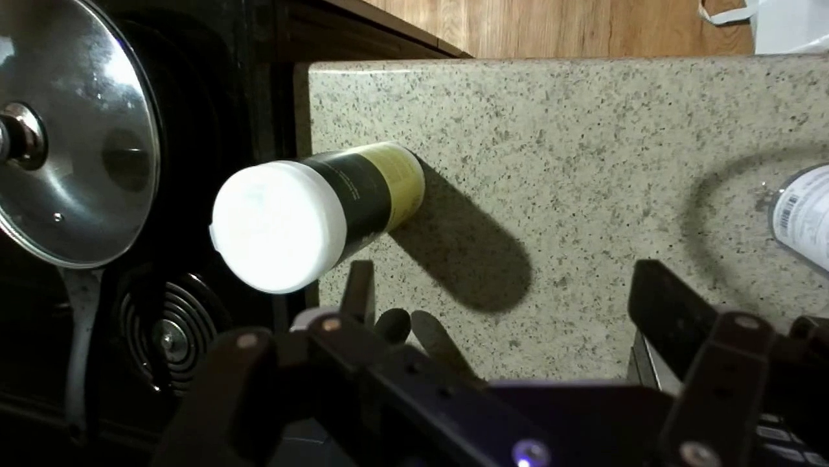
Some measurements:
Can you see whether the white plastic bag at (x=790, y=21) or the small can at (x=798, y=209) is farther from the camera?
the white plastic bag

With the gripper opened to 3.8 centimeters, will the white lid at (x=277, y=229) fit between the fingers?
no

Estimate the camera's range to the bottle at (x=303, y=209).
28.8 centimeters

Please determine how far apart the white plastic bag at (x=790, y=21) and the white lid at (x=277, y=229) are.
108.9 centimeters

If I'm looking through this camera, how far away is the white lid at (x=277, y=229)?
29.5 centimeters

